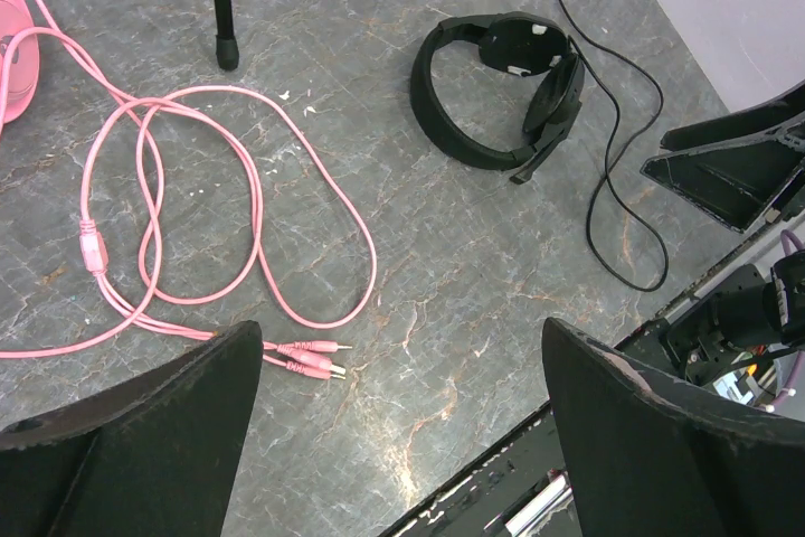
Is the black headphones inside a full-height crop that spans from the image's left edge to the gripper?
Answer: No
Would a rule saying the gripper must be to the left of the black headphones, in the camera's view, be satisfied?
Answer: Yes
